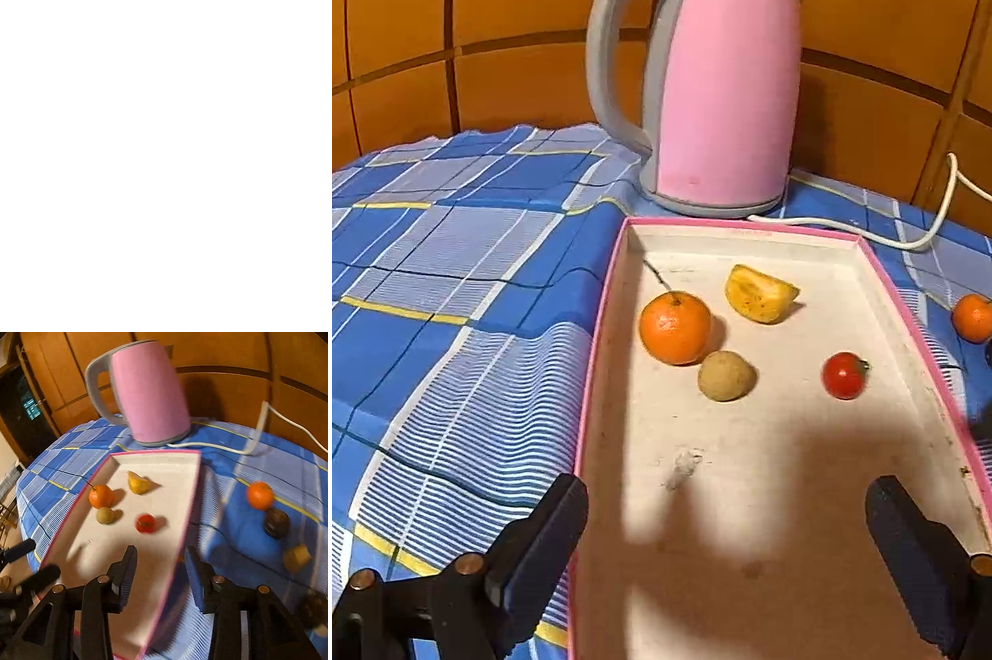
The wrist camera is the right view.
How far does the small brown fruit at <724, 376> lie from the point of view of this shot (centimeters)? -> 20.7
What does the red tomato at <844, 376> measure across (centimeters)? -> 2.7
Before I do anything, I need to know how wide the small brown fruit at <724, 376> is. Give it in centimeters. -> 2.7
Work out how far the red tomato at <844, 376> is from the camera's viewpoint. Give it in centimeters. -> 21.6
